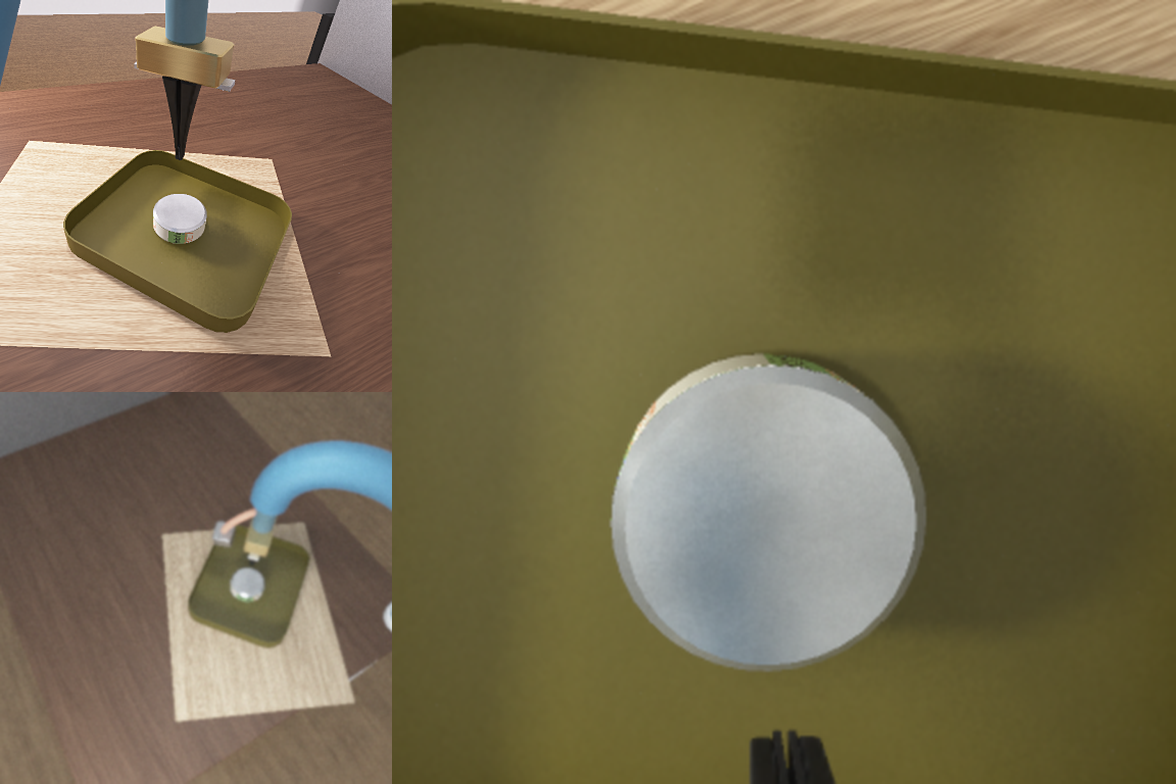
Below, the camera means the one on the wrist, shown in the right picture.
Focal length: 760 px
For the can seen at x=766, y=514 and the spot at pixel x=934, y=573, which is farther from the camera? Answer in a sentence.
My answer is the spot at pixel x=934, y=573.
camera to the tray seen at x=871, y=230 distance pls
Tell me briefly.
22.8 cm, roughly.
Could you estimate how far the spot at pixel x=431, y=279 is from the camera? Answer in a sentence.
It's roughly 21.5 cm from the lens.
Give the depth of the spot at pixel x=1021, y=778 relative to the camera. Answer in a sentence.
The depth is 26.4 cm.
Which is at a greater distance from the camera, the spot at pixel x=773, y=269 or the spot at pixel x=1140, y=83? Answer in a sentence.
The more distant is the spot at pixel x=773, y=269.
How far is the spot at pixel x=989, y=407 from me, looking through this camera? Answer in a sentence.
The spot at pixel x=989, y=407 sits about 24.1 cm away.
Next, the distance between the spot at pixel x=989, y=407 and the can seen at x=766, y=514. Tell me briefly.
~8.3 cm
